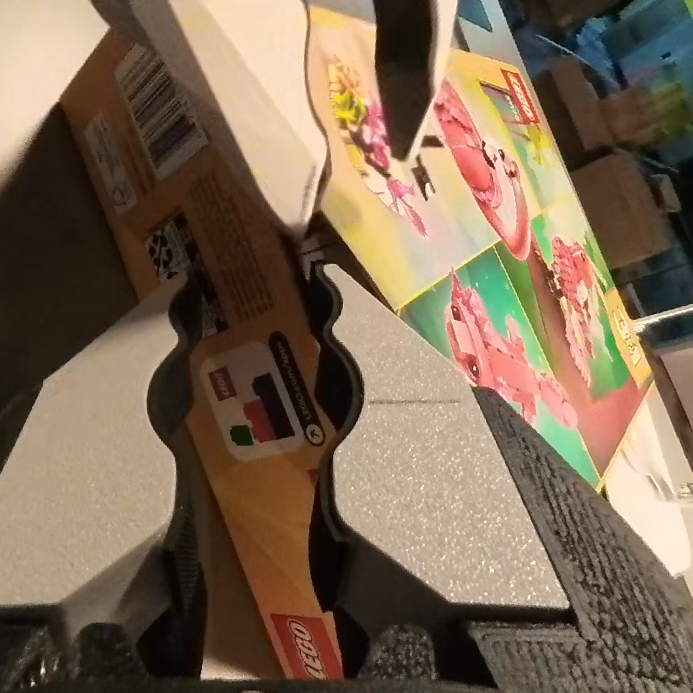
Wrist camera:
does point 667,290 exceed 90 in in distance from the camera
Yes.
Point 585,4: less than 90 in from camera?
No.
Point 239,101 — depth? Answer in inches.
4 in.
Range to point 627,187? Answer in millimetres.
2700 mm.
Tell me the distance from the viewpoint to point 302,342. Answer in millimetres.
138 mm.
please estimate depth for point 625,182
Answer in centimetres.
270 cm.
